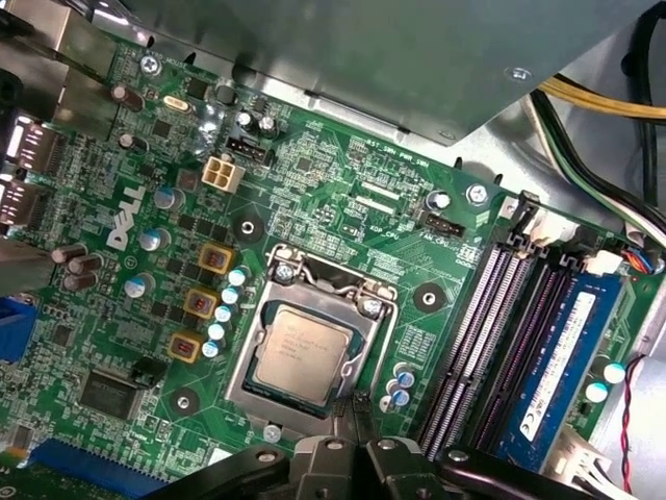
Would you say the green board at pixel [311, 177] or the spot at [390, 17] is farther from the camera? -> The green board at pixel [311, 177].
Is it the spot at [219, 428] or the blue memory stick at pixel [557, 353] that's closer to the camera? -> The blue memory stick at pixel [557, 353].
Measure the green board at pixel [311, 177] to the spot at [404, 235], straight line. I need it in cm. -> About 4.2 cm.
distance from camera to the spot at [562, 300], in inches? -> About 5.8 in.
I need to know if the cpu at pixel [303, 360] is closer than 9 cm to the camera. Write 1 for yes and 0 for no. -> 0
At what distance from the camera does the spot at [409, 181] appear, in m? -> About 0.157 m.
